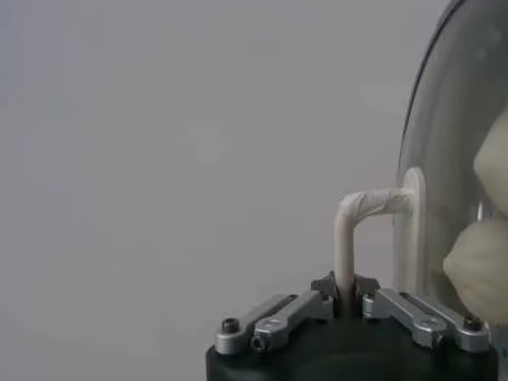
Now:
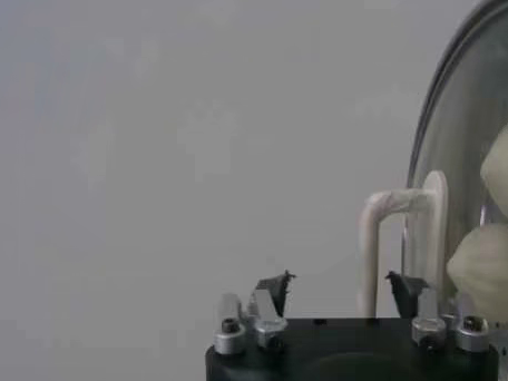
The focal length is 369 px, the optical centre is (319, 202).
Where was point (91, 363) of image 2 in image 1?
[91, 374]
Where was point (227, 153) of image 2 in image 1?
[218, 154]
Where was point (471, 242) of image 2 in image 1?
[467, 239]
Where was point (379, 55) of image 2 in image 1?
[369, 45]
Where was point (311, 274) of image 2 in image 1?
[309, 274]
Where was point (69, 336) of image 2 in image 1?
[67, 348]
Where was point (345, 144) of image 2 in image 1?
[339, 139]
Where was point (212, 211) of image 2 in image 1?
[205, 214]
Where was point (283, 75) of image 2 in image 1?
[272, 71]
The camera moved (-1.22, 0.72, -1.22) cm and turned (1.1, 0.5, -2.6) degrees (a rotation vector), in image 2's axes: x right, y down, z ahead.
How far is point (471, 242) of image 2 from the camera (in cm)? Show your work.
Same point in image 1: (467, 239)
Lens distortion: small
Without the rotation = (467, 239) rotated by (-1.1, -0.5, 2.6) degrees = (462, 253)
Disparity in y = 253 − 242 = 11 px
Pixels from centre = 253 − 202 = 51 px
Depth = (focal length × move down − pixels from centre × move ahead) ÷ disparity = (369 × 0.72 − 51 × (-1.22)) ÷ 11 = (265.68 − (-62.22)) ÷ 11 = 327.9 ÷ 11 = 29.8 cm
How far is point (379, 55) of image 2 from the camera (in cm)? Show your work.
Same point in image 1: (369, 45)
Lens distortion: small
Without the rotation = (369, 45) rotated by (-1.1, -0.5, 2.6) degrees = (372, 56)
Disparity in x = 372 − 379 = -7 px, too small to triangulate
Estimated depth ≈ 58.4 cm
